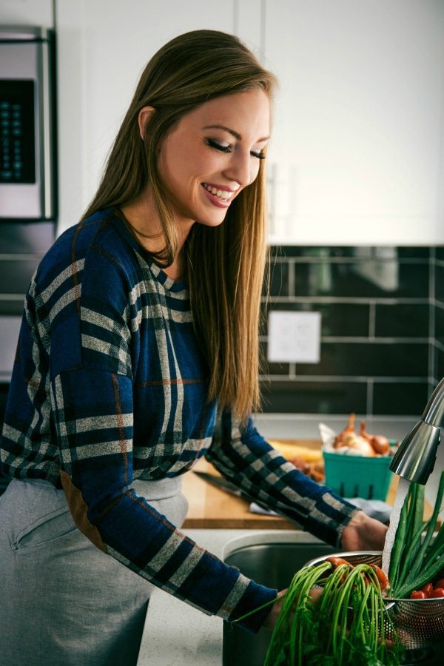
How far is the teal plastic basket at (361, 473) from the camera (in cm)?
161.8
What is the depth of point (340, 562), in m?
0.99
